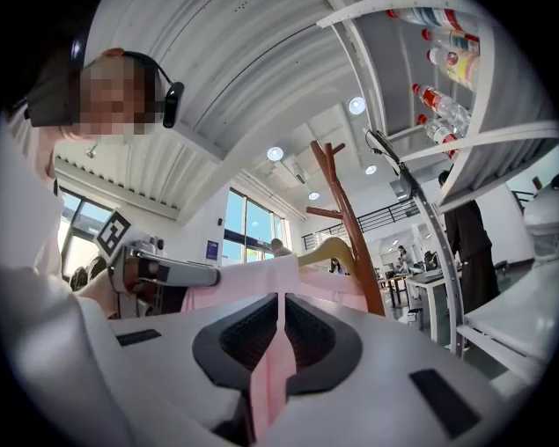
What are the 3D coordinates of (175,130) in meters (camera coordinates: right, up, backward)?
(-1.193, 1.068, -1.110)

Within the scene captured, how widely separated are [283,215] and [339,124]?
4425 millimetres

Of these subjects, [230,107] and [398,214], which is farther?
[398,214]

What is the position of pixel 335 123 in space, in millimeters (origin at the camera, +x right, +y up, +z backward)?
(1854, 3305, -3591)

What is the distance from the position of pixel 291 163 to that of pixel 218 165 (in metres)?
3.550

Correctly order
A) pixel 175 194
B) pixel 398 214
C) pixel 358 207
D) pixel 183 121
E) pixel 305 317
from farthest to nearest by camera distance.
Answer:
pixel 358 207
pixel 398 214
pixel 175 194
pixel 183 121
pixel 305 317

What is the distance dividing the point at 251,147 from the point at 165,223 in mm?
2697

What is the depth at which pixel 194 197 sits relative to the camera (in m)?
2.055

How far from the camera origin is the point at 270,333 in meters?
0.088

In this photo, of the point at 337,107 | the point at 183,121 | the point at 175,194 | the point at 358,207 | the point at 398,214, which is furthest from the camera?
the point at 358,207

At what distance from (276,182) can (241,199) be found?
156.2 cm

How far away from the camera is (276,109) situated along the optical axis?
1073 millimetres

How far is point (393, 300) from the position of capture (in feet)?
7.984

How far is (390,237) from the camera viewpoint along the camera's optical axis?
15.487 ft

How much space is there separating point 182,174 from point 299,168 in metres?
3.976

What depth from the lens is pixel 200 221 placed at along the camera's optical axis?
10.536 ft

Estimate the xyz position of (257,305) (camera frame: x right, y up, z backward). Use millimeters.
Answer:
(-15, -56, -81)

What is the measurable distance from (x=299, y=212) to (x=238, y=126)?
18.362 feet

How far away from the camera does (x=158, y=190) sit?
80.76 inches

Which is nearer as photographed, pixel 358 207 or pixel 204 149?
pixel 204 149

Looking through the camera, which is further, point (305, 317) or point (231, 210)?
point (231, 210)

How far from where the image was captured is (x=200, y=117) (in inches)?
46.33

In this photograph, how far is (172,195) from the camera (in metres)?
2.268
